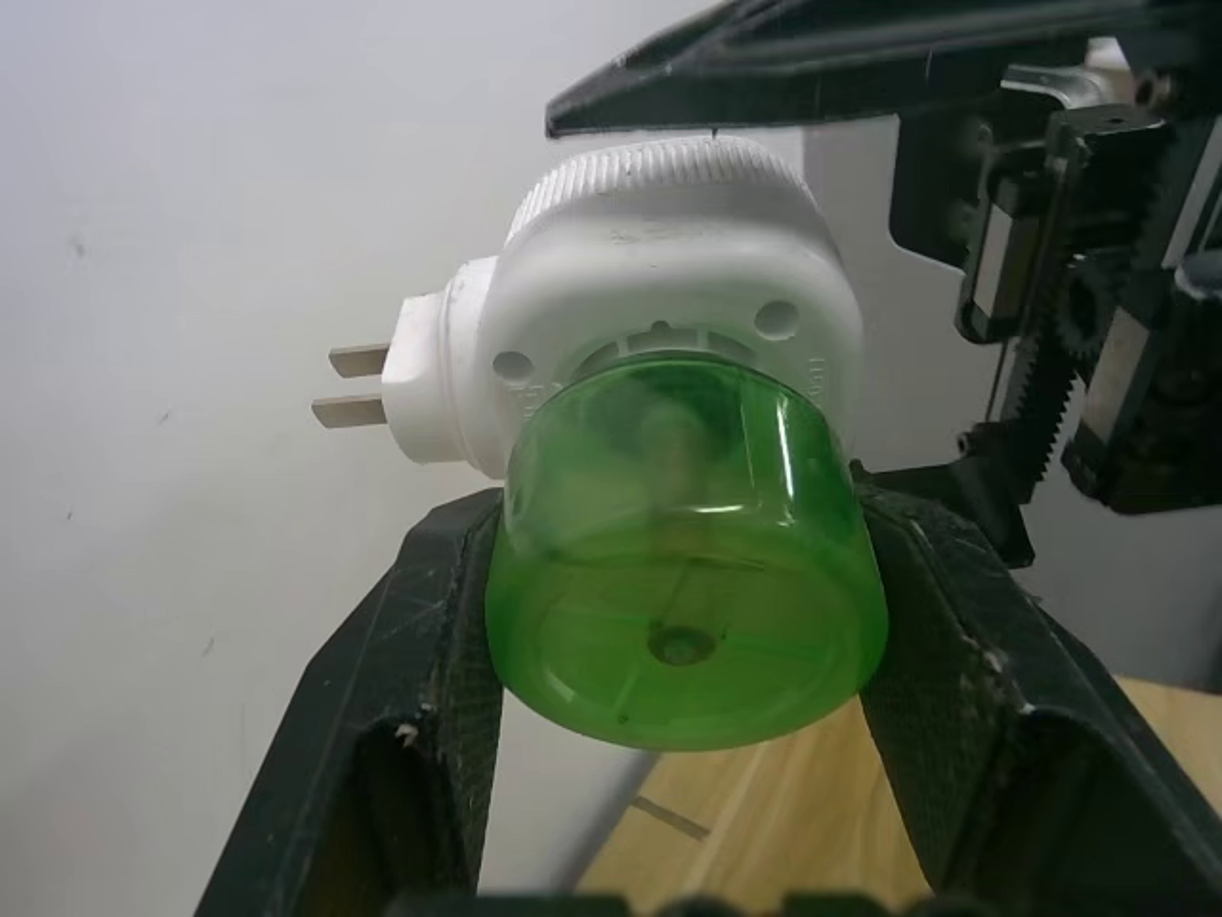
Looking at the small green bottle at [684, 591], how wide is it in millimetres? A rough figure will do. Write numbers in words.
Thirty-eight millimetres.
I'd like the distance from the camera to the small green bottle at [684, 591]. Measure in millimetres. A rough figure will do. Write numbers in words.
Seventy millimetres.
